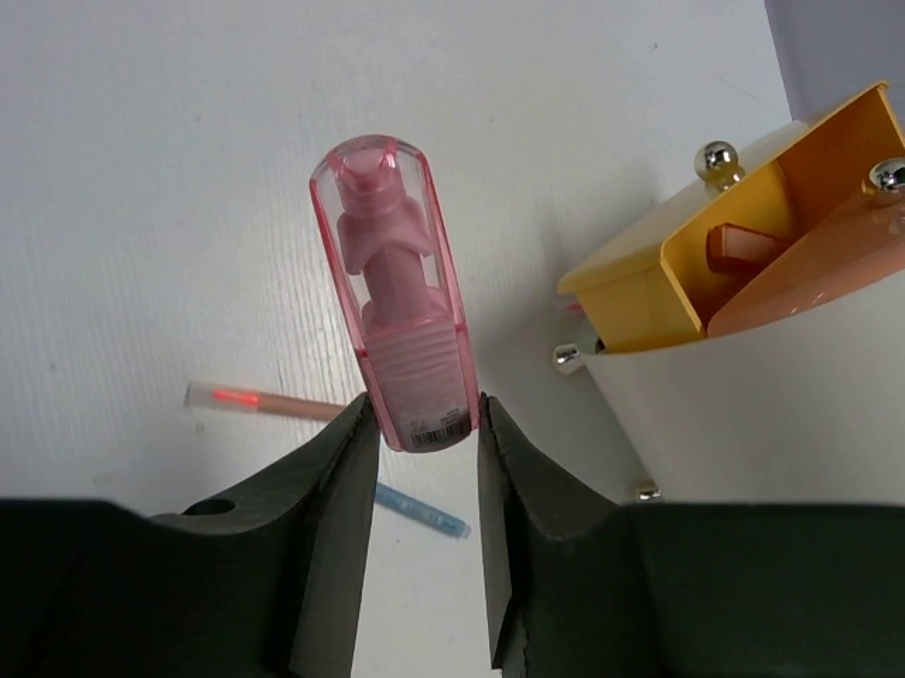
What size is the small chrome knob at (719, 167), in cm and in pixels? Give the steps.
Physical size ≈ 2.8 cm
Endpoints: (704, 144), (732, 186)
Size in the image = √((732 − 704)² + (186 − 144)²) = 50 px
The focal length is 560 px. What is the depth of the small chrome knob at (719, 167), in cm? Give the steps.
Depth = focal length × physical size / size in the image = 560 × 2.8 / 50 = 31.4 cm
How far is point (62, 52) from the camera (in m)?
0.315
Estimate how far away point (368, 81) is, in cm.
38.6
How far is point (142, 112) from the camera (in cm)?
32.7
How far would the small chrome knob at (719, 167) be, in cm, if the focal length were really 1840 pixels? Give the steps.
Depth = focal length × physical size / size in the image = 1840 × 2.8 / 50 = 103.0 cm
